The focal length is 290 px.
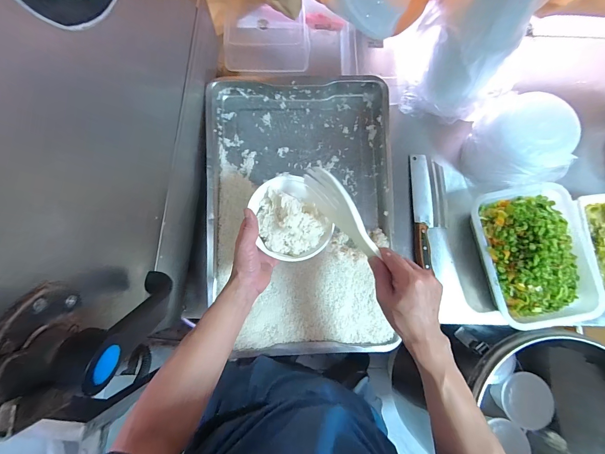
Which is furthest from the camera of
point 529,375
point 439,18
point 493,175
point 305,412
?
point 529,375

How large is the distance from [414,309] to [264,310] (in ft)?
1.07

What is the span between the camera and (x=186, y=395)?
1.171 feet

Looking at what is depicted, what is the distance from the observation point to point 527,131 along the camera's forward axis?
1.831ft

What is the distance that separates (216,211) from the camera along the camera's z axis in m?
0.61

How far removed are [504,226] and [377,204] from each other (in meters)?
0.26

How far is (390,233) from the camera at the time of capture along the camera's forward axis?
1.998 ft

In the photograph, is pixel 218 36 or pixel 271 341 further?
pixel 218 36

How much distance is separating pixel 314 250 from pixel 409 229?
29.5cm

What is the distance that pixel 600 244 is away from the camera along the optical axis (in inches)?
25.99

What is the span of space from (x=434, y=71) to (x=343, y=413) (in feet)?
2.27

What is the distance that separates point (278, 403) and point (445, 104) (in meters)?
0.70

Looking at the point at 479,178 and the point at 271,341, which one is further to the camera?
the point at 479,178

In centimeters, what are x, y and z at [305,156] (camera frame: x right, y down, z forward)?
(0.7, -16.1, 66.7)

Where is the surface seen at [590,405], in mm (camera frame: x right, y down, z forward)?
(925, 573, 934)

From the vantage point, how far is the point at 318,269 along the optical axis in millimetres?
597

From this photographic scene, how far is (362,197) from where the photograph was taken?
65.8cm

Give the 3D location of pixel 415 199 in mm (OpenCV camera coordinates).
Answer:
(263, -64, 675)

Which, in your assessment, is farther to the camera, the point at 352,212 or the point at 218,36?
the point at 218,36

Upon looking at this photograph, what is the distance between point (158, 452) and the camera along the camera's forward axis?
314 mm

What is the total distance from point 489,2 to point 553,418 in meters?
1.03

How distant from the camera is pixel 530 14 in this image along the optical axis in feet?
1.61

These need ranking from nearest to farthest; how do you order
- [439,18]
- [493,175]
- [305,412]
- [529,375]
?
[305,412] < [439,18] < [493,175] < [529,375]
